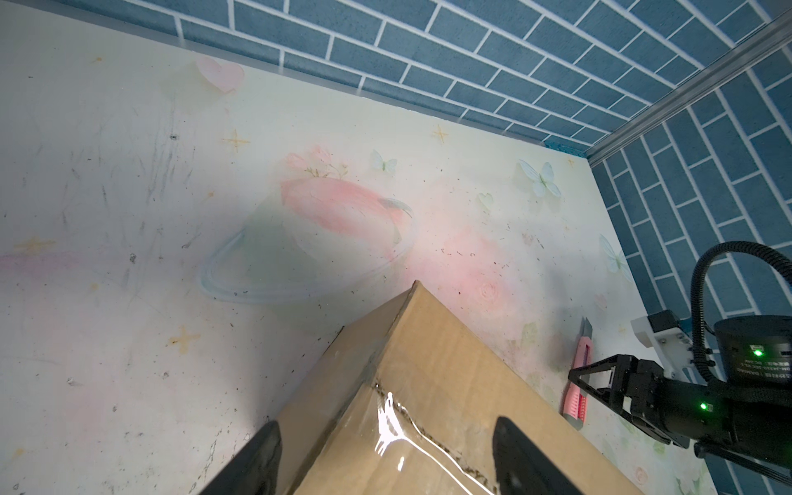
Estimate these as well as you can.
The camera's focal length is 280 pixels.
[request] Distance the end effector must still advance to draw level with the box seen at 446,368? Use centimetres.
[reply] 5.9 centimetres
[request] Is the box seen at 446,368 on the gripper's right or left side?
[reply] right
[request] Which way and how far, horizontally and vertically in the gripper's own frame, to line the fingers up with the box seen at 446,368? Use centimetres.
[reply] 3.7 centimetres right, then 3.3 centimetres down
